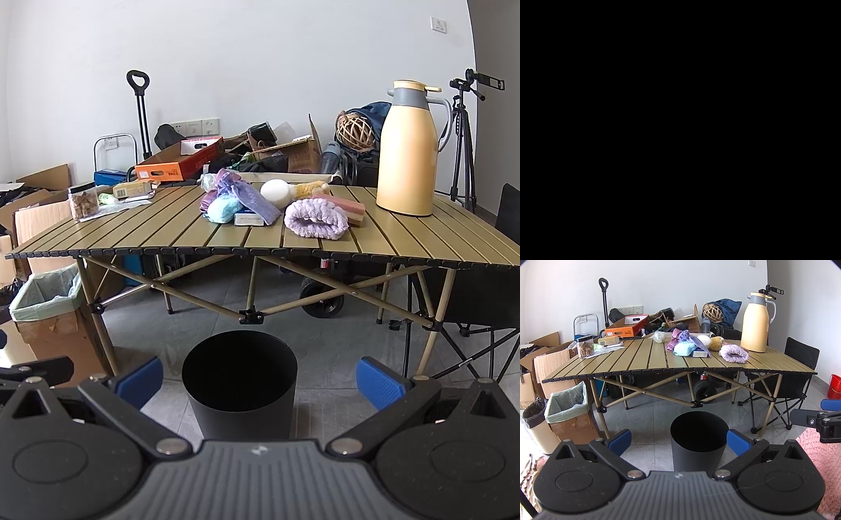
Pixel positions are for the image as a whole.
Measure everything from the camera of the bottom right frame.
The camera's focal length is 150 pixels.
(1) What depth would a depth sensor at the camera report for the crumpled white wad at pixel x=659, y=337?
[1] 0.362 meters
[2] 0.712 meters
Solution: [2]
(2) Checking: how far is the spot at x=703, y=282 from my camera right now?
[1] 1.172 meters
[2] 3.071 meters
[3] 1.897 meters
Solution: [1]
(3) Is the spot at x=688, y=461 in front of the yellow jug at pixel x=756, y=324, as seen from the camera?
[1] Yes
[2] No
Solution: [1]
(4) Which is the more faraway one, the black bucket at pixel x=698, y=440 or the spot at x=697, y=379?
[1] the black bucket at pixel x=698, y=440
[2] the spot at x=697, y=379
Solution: [2]
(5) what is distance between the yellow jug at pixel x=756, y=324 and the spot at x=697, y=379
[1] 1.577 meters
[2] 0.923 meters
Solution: [2]
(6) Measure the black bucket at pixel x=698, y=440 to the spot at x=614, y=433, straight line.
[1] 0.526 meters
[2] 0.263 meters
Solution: [1]
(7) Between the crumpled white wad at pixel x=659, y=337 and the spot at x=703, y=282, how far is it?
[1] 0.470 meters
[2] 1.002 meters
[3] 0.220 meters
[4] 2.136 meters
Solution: [2]
